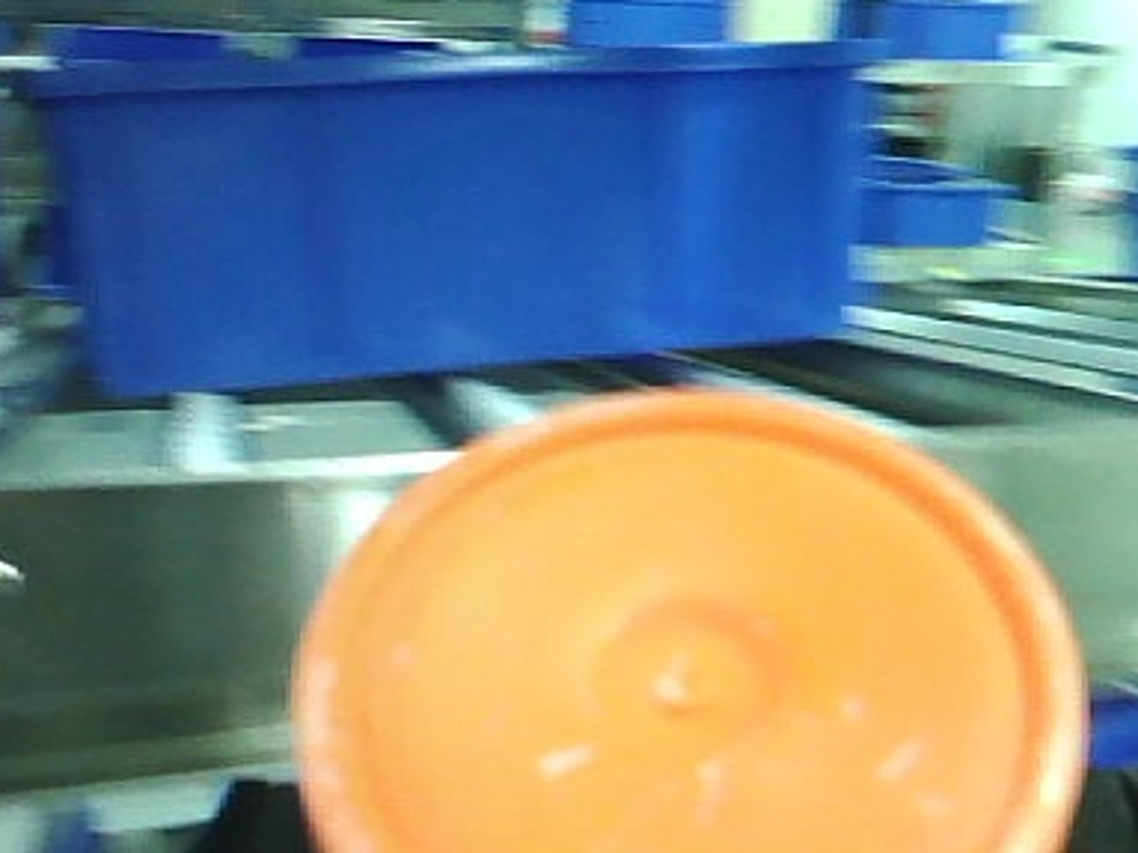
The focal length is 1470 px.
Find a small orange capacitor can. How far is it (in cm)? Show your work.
Position in the image: (687, 702)
Edge pixels: (304, 811), (1074, 811)
Size in pixels = 1074 - 304 = 770 px
Actual size ≈ 4.3 cm
Depth = focal length * actual size / size in pixels = 1470 * 4.3 / 770 = 8.2 cm
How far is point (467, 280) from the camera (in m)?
0.813
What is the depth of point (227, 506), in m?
0.447
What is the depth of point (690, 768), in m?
0.082
